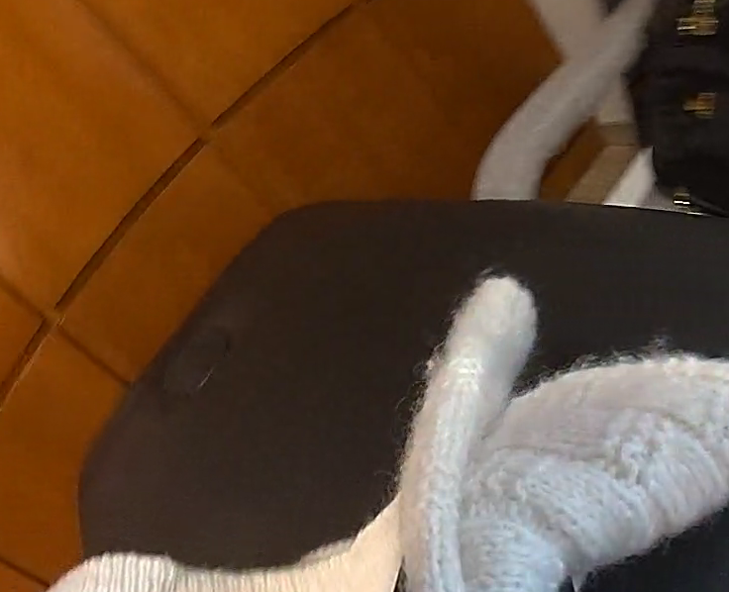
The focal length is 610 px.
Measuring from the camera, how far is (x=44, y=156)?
824mm

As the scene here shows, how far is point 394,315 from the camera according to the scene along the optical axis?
503 millimetres

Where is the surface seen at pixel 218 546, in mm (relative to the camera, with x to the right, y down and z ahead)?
(-124, 194, 448)

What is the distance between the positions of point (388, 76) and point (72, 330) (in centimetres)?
72.1

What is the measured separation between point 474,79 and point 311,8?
0.397 metres

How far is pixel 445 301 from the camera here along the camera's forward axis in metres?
0.467

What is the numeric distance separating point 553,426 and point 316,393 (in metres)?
0.392

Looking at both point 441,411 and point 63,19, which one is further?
point 63,19

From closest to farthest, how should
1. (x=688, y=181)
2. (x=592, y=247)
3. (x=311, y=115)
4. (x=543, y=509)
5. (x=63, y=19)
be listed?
(x=543, y=509) → (x=592, y=247) → (x=688, y=181) → (x=63, y=19) → (x=311, y=115)

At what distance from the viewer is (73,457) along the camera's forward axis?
0.880 metres

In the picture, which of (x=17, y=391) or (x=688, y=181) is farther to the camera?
(x=17, y=391)

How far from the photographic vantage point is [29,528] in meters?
0.837

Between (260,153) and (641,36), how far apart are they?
24.54 inches

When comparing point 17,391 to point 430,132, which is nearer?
point 17,391

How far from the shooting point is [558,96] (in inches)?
25.45

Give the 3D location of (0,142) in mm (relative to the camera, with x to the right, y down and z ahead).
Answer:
(-558, -253, 783)

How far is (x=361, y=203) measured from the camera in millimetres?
739

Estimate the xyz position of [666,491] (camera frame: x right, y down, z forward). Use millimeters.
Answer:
(57, 37, 102)

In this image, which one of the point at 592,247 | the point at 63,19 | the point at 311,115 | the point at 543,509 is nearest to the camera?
the point at 543,509

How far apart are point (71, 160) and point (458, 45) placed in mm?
789

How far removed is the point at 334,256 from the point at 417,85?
2.078 feet

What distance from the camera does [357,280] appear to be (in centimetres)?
59.5

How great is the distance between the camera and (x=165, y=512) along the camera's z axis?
0.547 metres
